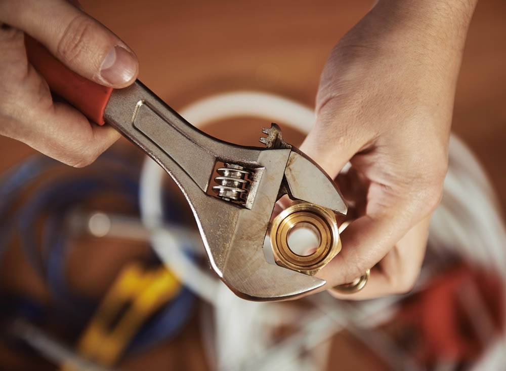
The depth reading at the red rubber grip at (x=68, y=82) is 29.3 cm.
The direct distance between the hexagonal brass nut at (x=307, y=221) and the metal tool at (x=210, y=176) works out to 4.7 cm.
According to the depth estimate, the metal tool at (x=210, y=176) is 28.6 cm from the camera.
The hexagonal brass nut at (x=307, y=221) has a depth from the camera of 27.7 cm.
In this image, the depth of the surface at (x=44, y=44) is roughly 28.9 cm.
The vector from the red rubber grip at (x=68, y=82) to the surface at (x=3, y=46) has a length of 3.1 cm.
